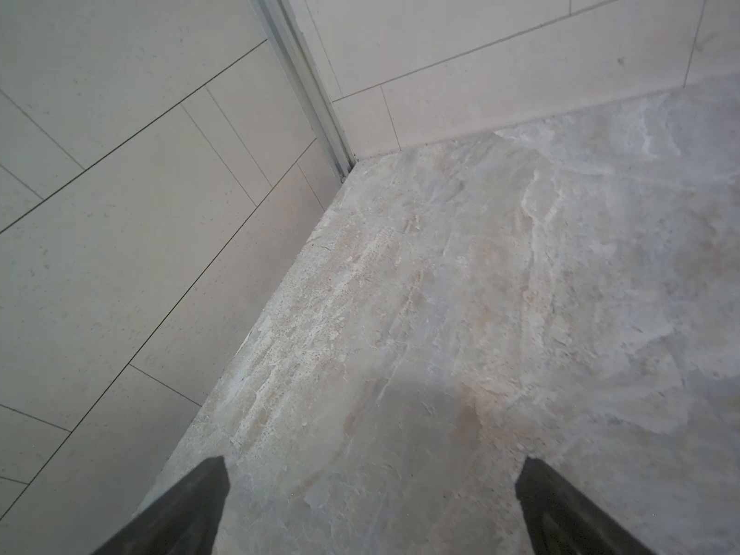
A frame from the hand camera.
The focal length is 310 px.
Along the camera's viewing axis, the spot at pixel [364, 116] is 0.44 m out.
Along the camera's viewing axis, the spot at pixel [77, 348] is 0.25 m out.
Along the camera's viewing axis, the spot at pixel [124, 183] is 0.28 m out.
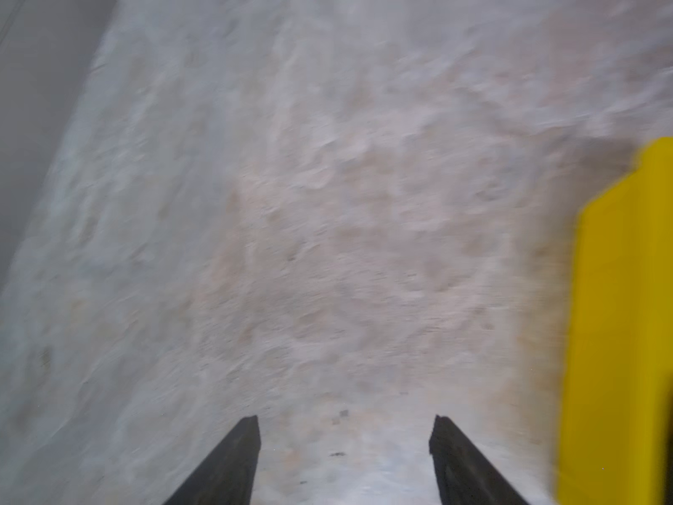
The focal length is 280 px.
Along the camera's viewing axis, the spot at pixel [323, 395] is 0.22 m out.
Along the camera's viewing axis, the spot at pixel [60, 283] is 0.28 m out.
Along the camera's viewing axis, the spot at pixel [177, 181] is 0.30 m out.
